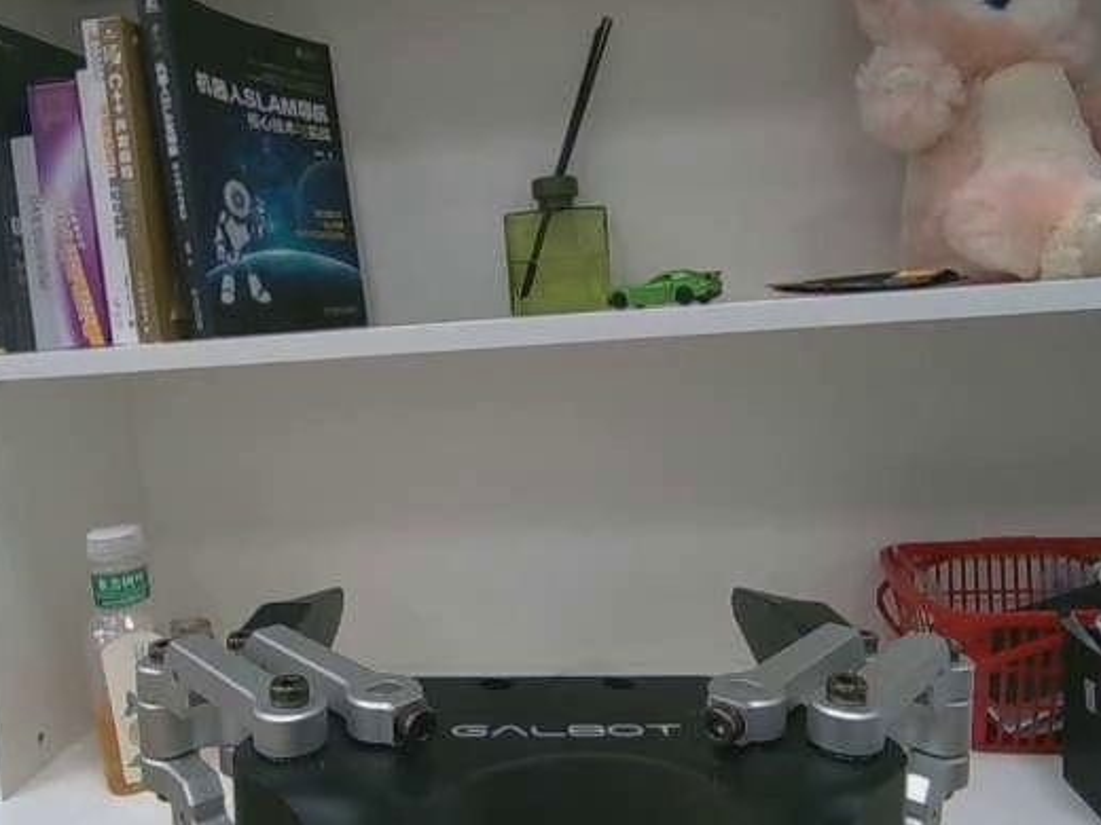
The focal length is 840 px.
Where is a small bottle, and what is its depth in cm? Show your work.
Location: (570, 265)
Edge pixels: (507, 247), (607, 241)
Apparent span = sqrt((607 - 507)**2 + (247 - 241)**2) = 100 px
True span ~ 8.6 cm
Depth = focal length * true span / apparent span = 840 * 8.6 / 100 = 72.2 cm
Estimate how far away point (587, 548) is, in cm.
79.2
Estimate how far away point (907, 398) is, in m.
0.732
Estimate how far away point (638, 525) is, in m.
0.782
